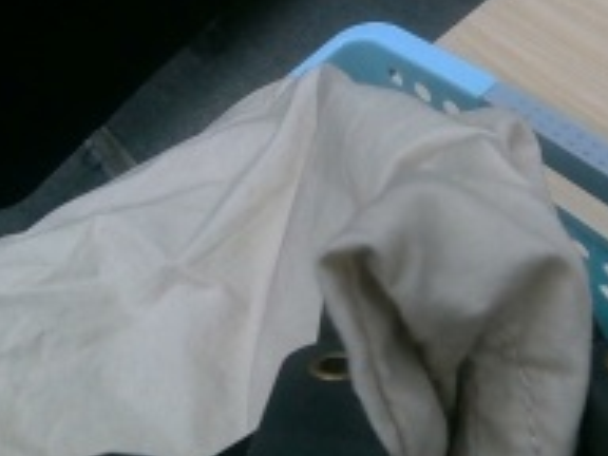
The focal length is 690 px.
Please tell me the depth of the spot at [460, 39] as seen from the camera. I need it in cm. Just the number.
35.7
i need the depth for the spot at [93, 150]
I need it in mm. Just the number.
1270
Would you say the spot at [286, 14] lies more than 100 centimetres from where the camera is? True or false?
True
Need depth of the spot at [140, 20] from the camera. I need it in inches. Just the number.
41.1
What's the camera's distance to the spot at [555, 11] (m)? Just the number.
0.348
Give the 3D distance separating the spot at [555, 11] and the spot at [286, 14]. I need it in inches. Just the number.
45.3
